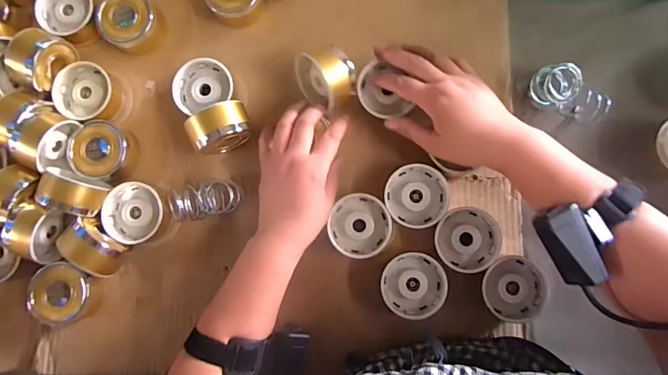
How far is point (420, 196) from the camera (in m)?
0.435
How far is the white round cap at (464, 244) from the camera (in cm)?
44.1
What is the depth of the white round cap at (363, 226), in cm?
43.9
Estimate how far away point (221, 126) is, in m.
0.432
